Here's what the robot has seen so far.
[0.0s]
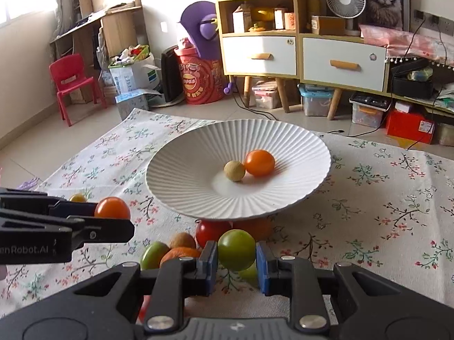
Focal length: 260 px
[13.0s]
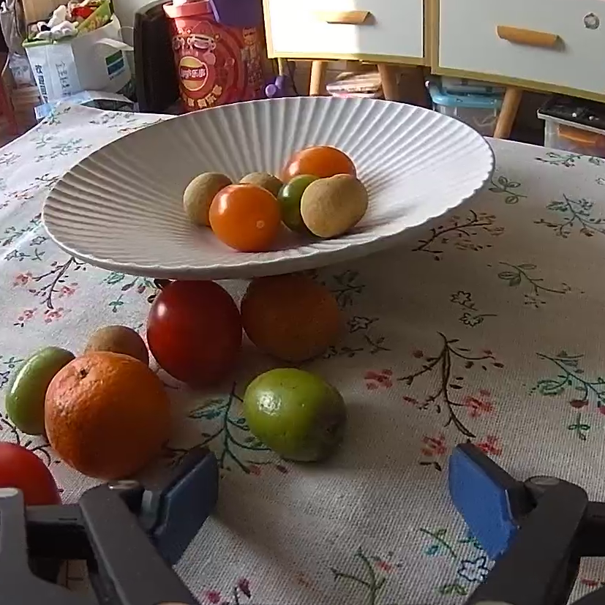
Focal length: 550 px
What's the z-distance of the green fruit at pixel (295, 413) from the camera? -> Somewhere near 15.4 cm.
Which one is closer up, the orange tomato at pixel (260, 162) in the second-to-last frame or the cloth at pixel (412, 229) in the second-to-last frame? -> The cloth is closer.
